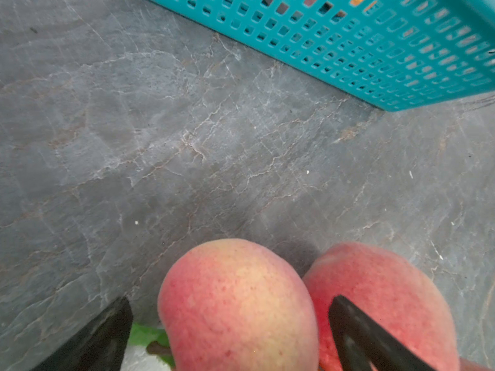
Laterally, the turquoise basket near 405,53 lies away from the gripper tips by 12 cm right.
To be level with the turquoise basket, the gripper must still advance 11 cm.
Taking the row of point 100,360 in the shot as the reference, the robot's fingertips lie above it.
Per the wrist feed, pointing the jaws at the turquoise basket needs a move up.
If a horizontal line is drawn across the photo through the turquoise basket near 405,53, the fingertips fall below it.
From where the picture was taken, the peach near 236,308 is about 7 cm away.
